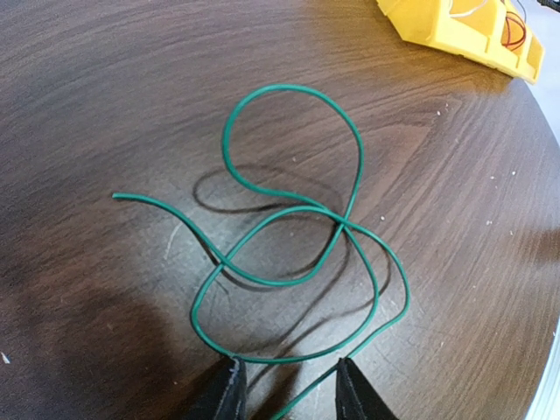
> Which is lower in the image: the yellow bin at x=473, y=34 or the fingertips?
the fingertips
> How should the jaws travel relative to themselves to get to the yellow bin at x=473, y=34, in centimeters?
17cm right, 16cm up and 18cm forward
